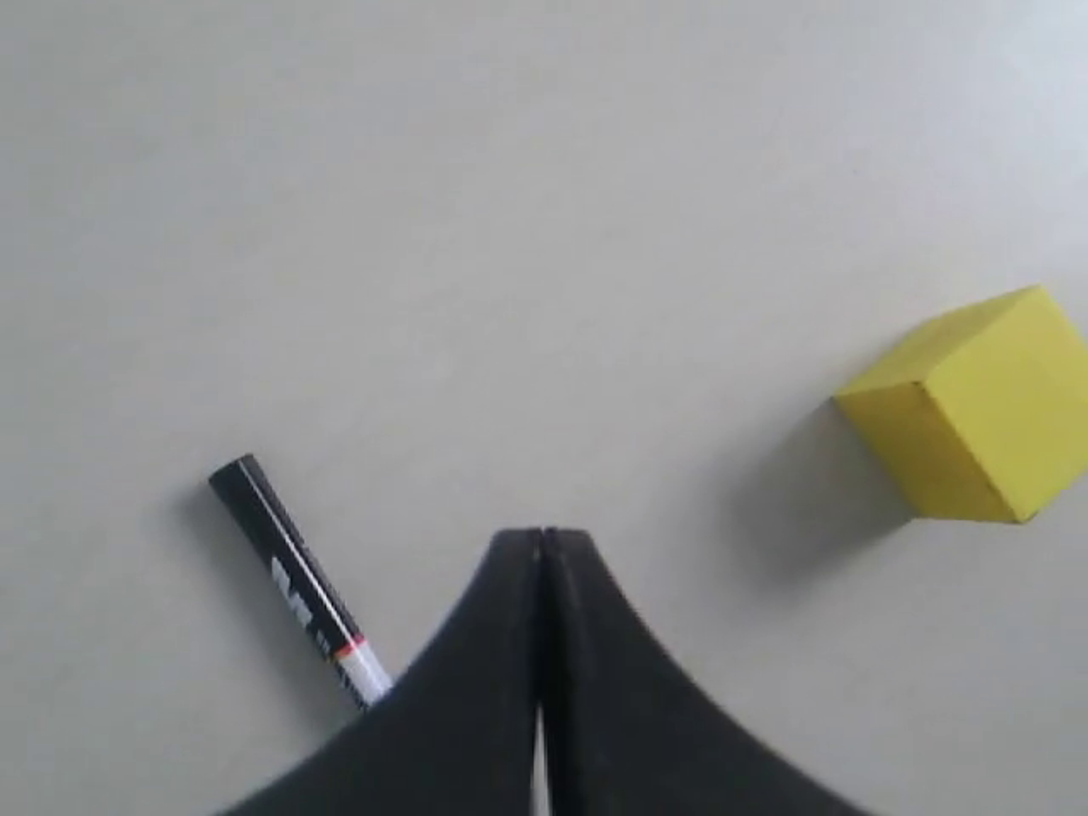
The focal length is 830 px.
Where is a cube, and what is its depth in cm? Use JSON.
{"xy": [978, 410], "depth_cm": 28.1}
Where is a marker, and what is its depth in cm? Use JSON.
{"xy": [298, 587], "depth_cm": 28.5}
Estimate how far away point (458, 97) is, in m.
0.327
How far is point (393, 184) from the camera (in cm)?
31.9
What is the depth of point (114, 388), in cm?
29.5
